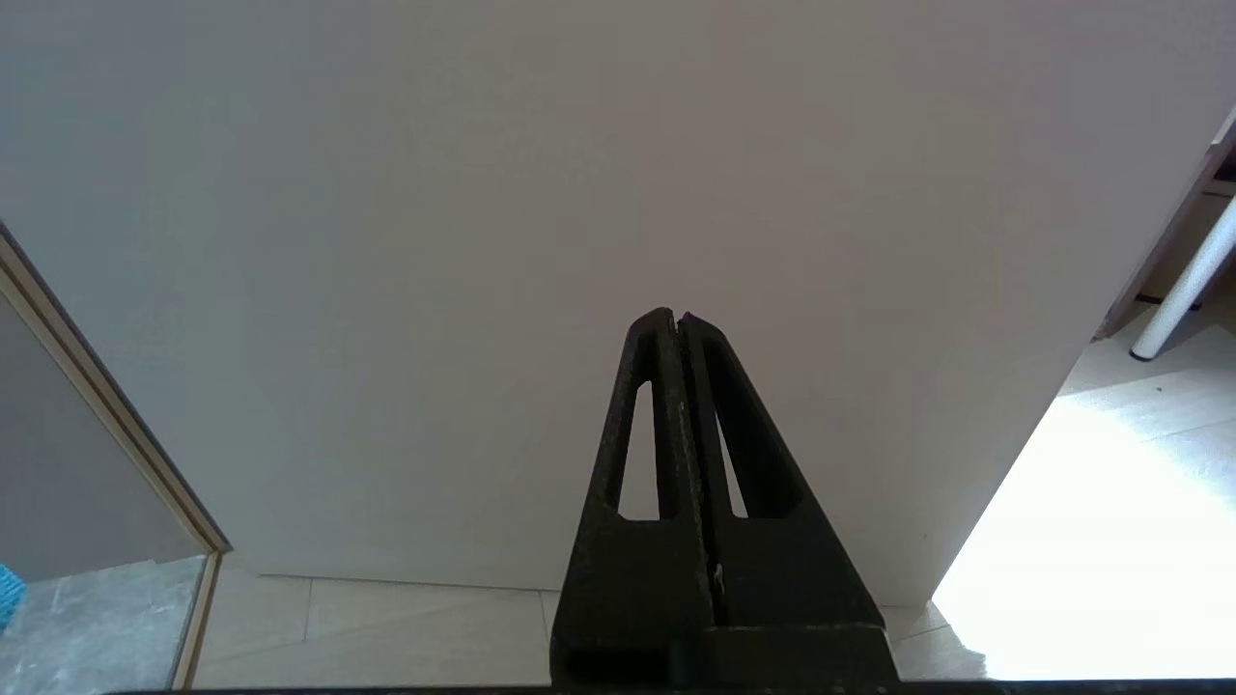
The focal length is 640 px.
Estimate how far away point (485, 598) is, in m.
0.882
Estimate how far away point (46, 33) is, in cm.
41.9
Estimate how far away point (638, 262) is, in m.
0.514
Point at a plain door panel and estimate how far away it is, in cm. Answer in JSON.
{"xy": [579, 194], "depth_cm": 47.8}
